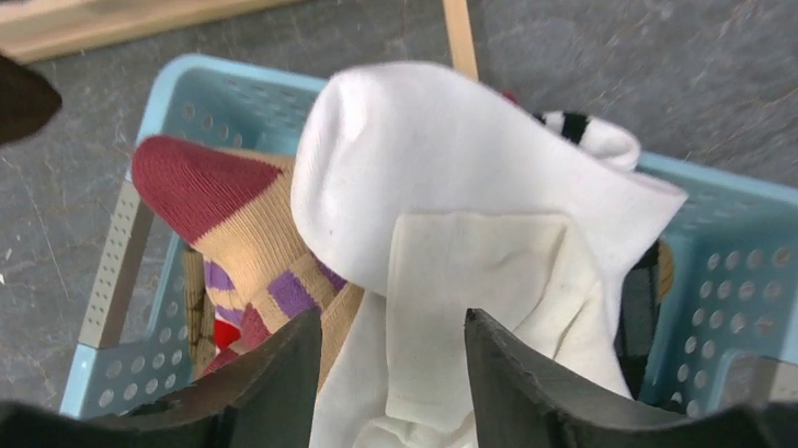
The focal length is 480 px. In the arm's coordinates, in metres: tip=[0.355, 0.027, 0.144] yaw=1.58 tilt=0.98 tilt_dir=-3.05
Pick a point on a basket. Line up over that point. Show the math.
Basket: at (753, 234)
Spot straight below the gripper: (400, 316)
Offset right in the image ≈ 0.151 m
Offset up in the image ≈ 0.035 m
Image right, in the arm's axes = (cos(yaw), sin(yaw)) = (cos(1.58), sin(1.58)) = (-0.009, 1.000)
Image up, in the arm's axes = (-sin(yaw), cos(yaw)) = (-1.000, -0.009)
Move = offset right * image right + offset up * image up = 0.151 * (-0.009, 1.000) + 0.035 * (-1.000, -0.009) = (-0.036, 0.151) m
Goal = tip + move = (0.355, 0.027) + (-0.036, 0.151) = (0.319, 0.178) m
Distance to move = sqrt((-0.036)^2 + 0.151^2) = 0.155 m
Lined up already (within 0.02 m)? 0.155 >= 0.02, so no
